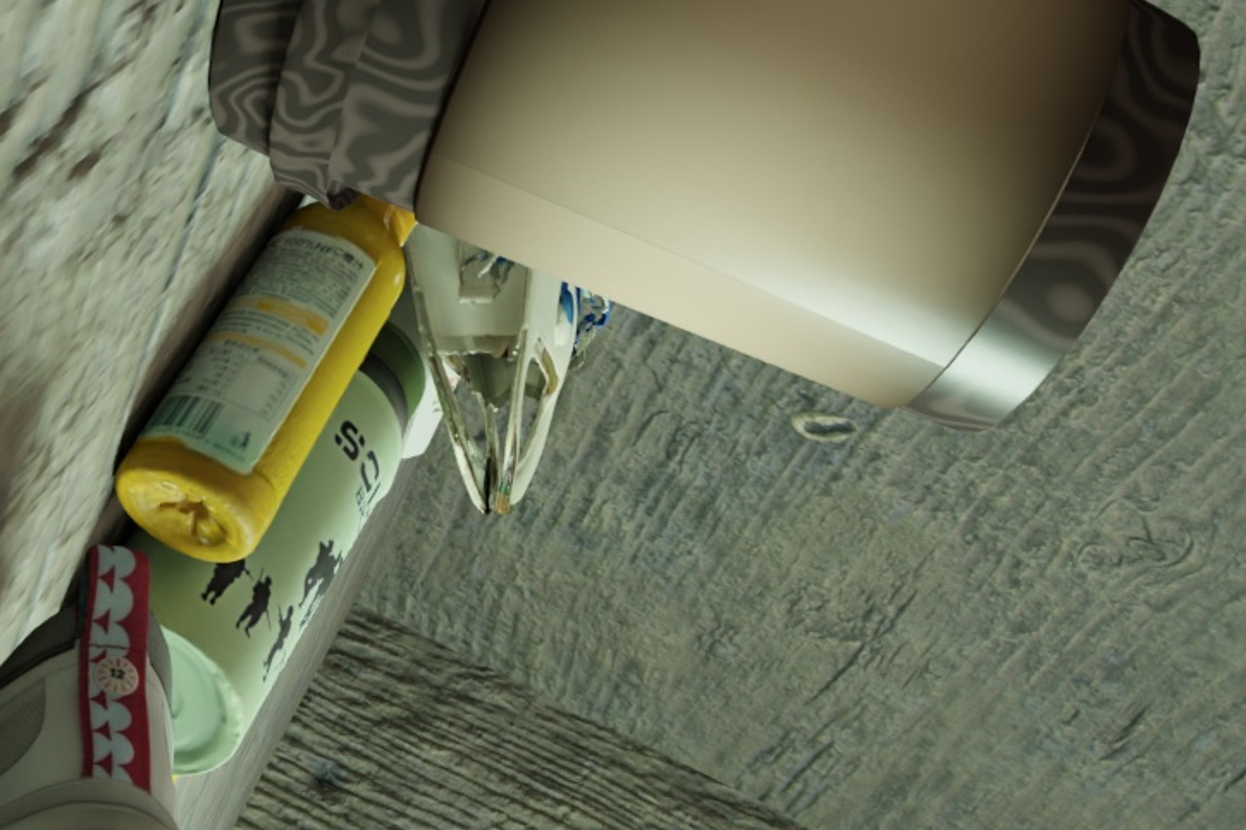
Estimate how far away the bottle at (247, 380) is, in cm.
57.9
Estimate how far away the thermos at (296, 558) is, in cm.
64.8
